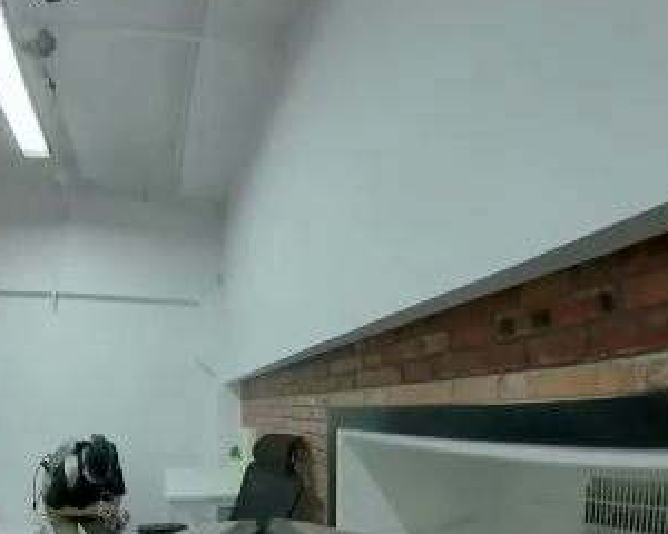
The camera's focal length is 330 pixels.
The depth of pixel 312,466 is 1.21 metres.
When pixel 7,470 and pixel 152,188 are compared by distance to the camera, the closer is pixel 7,470.
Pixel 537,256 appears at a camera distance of 0.46 metres.
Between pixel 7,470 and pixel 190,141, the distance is 2.86 metres.
